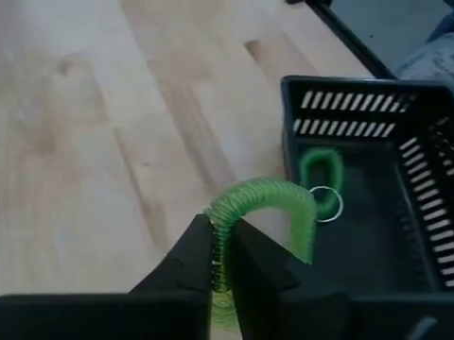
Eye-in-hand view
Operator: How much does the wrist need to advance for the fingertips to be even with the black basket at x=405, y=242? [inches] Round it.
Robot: 3
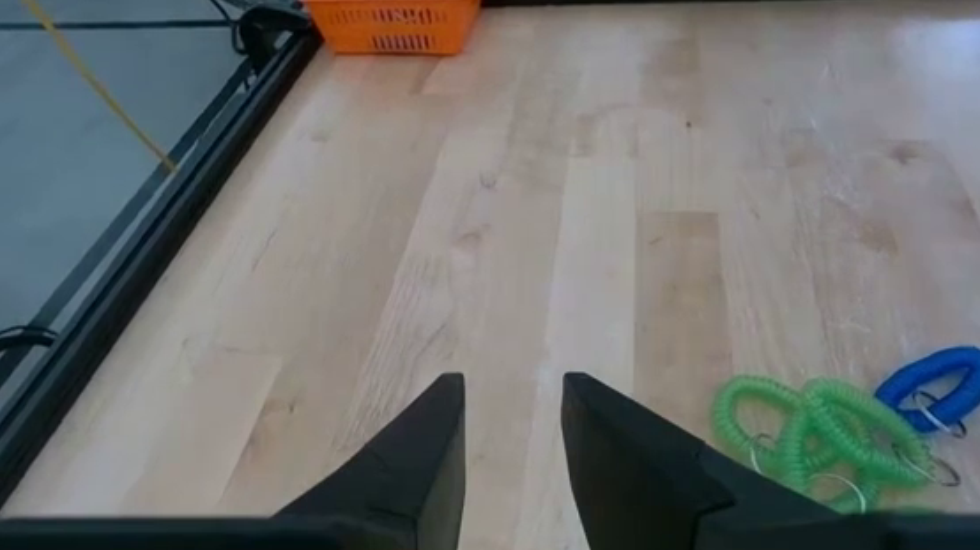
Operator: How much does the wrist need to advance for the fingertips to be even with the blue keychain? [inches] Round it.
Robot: 5
